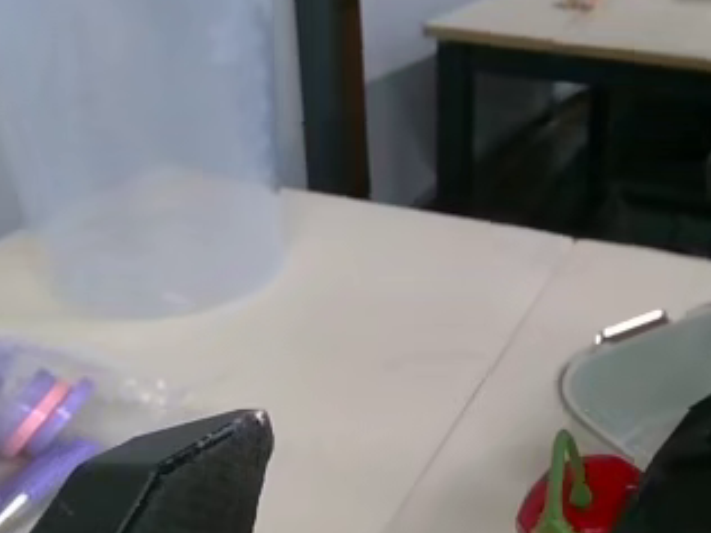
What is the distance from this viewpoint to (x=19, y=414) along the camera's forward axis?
1.457ft

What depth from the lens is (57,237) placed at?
0.597m

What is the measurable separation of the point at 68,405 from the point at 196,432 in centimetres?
39.0

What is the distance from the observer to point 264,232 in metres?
0.656

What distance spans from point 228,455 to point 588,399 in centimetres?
32.1

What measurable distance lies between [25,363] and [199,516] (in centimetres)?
41.5

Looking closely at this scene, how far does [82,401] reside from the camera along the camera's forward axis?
0.465m

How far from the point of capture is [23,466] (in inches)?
16.91

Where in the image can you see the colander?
[671,376]

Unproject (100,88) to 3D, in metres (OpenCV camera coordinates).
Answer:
(-0.146, -0.101, 0.559)

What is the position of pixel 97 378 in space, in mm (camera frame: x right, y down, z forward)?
(-132, 60, 483)

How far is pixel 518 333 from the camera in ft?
1.830

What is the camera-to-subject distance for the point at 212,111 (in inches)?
23.61

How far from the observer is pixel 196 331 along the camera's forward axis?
58.5 centimetres
